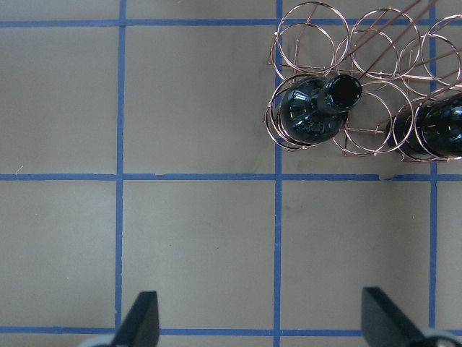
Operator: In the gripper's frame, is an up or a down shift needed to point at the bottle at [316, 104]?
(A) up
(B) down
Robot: A
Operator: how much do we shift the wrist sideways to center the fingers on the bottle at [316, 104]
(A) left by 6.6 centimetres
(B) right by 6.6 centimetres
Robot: B
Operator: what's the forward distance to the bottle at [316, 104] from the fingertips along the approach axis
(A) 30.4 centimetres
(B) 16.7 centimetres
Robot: B
